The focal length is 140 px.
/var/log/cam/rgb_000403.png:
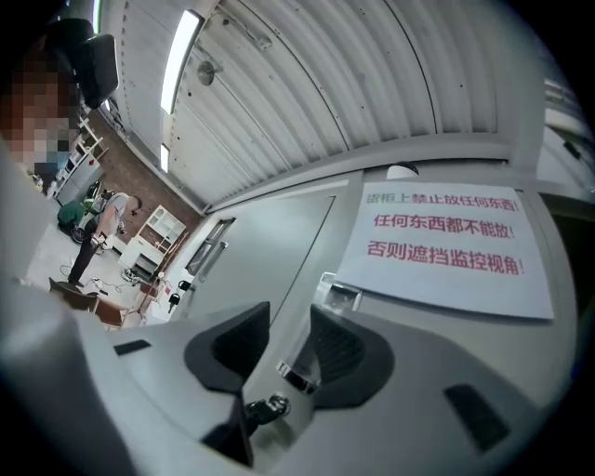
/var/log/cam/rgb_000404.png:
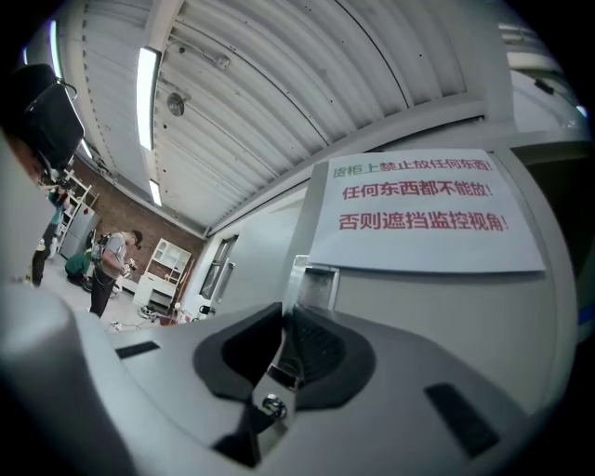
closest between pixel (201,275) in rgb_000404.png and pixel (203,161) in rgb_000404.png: pixel (203,161) in rgb_000404.png
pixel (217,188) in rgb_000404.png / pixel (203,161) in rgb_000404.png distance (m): 0.55
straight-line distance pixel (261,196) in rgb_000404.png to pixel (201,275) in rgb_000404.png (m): 2.84
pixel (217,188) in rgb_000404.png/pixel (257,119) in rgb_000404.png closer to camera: pixel (257,119) in rgb_000404.png
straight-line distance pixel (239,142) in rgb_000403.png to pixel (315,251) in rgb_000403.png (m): 1.91
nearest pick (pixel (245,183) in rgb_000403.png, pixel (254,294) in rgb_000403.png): pixel (254,294) in rgb_000403.png
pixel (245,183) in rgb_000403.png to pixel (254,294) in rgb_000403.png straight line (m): 2.35
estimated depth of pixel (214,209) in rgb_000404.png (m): 2.77
